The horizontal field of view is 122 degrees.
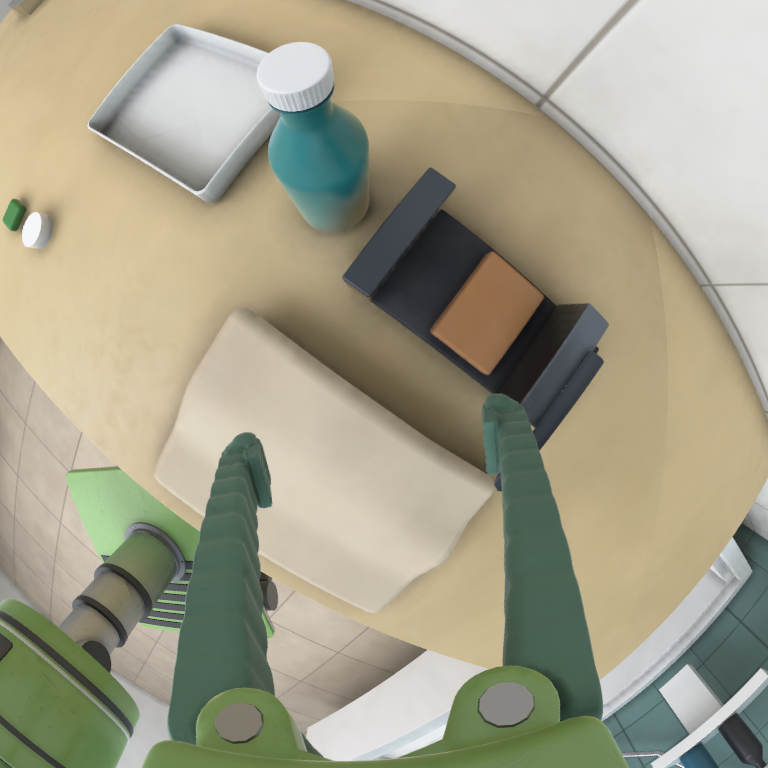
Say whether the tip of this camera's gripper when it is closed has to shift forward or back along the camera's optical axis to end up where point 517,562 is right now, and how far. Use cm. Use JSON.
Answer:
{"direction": "back", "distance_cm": 14.9}

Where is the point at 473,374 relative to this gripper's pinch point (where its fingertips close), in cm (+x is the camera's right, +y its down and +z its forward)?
(8.3, -4.7, 7.3)

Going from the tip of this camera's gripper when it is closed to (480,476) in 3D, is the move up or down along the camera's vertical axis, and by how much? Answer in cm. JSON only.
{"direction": "down", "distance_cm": 4.8}

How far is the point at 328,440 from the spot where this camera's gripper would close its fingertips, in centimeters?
6.5

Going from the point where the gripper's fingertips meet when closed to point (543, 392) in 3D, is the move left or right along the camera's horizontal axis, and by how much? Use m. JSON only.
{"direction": "right", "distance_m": 0.127}

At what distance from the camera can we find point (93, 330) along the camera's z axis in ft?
1.02

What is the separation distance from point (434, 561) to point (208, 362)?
0.913 feet

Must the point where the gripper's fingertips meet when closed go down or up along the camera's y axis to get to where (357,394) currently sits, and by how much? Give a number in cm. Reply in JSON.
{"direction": "up", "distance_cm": 3.0}

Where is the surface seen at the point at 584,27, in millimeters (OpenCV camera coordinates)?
(160, -285, 154)

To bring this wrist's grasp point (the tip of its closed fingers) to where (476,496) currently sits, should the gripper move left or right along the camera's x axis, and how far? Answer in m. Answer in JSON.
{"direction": "right", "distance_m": 0.094}

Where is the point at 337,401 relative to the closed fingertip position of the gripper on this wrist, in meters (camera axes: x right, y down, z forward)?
(-0.029, -0.025, 0.048)

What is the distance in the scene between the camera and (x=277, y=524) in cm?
32.7

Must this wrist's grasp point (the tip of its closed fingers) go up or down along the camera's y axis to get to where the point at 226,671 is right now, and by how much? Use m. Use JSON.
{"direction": "down", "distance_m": 0.022}

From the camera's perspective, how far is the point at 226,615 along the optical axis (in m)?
0.07

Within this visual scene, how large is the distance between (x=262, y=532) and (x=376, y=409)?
178 millimetres

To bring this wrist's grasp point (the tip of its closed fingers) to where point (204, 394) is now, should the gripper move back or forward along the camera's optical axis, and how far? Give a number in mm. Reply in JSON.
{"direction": "forward", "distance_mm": 49}

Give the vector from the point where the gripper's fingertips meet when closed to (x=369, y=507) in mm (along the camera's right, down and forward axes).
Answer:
(-6, 67, 66)

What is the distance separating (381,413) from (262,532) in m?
0.18

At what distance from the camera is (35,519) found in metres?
1.29

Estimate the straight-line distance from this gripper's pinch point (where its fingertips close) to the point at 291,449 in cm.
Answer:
8.8
